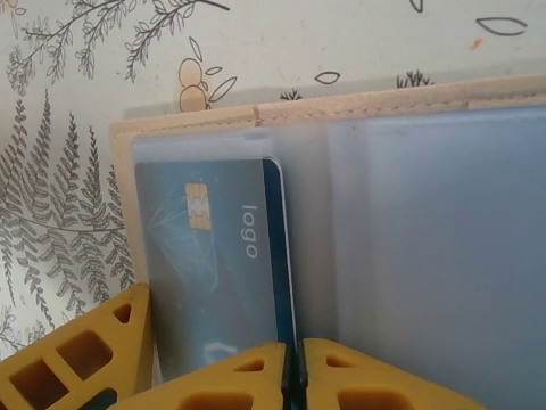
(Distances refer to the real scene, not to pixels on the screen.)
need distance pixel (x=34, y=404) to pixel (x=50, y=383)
0.2 inches
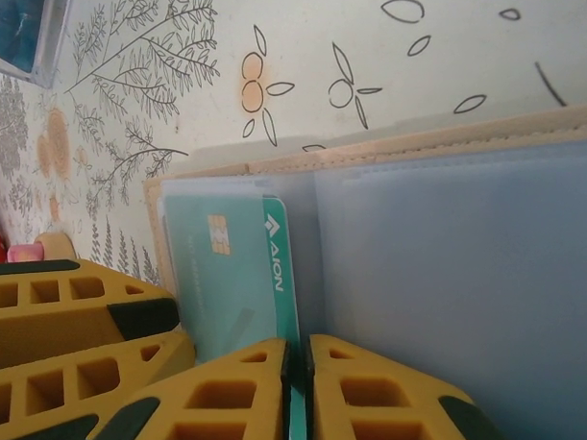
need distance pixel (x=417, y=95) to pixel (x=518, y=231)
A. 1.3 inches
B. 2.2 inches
A
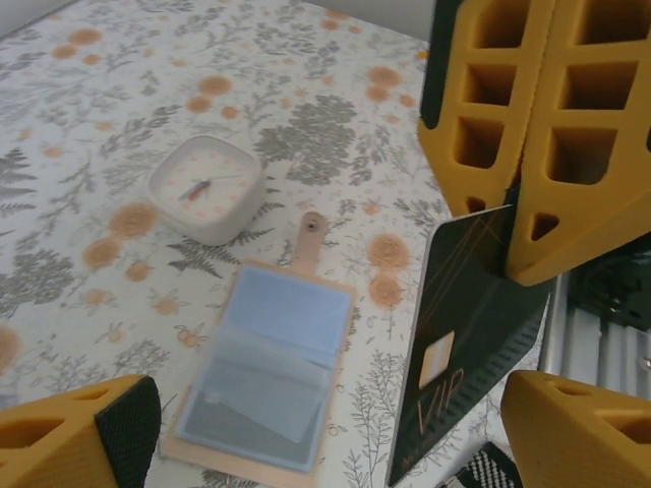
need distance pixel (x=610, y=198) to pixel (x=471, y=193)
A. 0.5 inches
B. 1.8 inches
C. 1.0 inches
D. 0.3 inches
C
